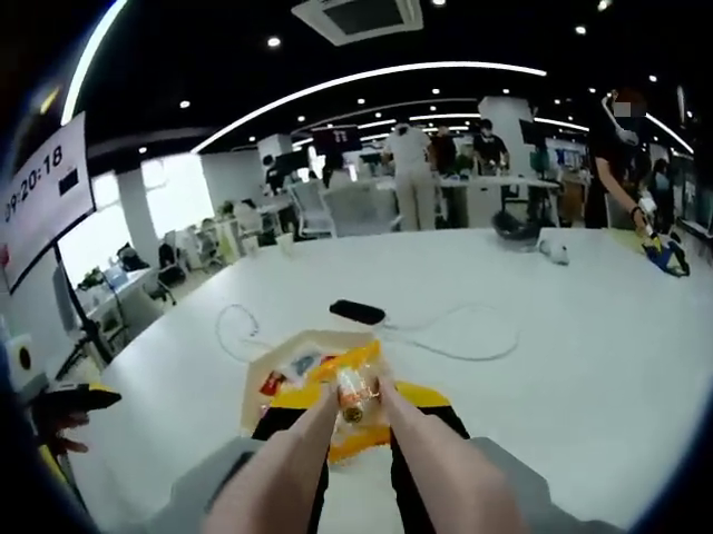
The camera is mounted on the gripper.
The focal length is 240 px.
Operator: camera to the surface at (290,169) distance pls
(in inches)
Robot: 143.8 inches
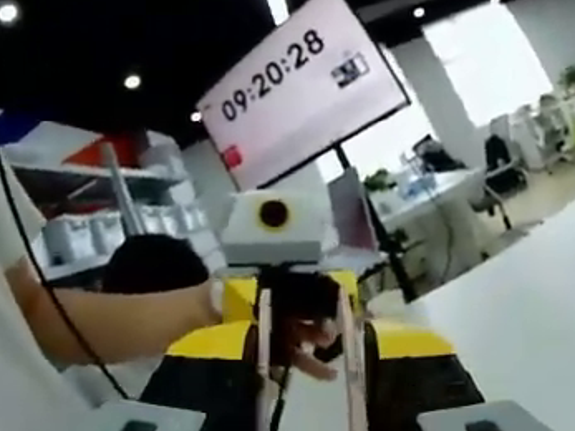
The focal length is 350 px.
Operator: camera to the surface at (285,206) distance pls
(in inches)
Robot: 11.2 inches
